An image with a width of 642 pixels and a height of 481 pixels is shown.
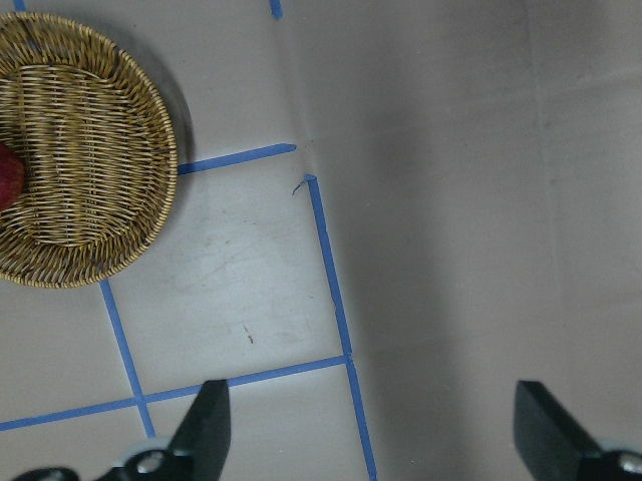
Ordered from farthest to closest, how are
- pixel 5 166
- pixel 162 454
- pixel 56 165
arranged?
pixel 56 165 → pixel 5 166 → pixel 162 454

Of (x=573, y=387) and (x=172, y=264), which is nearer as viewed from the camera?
(x=172, y=264)

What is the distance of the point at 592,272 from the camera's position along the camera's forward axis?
510 mm

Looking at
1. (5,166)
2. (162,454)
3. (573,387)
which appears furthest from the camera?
(573,387)

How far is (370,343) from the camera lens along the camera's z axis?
0.518 meters

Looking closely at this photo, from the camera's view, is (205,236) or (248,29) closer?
(248,29)

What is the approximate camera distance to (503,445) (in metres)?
0.552

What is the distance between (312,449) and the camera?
0.546 meters

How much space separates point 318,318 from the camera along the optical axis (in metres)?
0.510

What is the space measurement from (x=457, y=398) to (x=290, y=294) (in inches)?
9.00

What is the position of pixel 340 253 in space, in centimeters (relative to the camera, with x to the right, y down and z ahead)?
(1.1, 1.4, 49.5)

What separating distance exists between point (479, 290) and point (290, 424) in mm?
263

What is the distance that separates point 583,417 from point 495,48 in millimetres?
428

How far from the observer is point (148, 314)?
19.84 inches

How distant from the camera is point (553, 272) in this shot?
0.508m

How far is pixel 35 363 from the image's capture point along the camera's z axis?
51.3 cm

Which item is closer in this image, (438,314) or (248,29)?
(248,29)

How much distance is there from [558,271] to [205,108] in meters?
0.407

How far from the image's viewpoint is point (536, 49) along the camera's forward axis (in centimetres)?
45.4

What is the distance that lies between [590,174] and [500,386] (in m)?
0.253

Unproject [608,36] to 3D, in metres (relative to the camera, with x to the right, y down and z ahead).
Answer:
(0.272, -0.199, 0.454)

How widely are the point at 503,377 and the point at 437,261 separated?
161mm

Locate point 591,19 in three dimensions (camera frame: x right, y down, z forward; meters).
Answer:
(0.253, -0.213, 0.449)
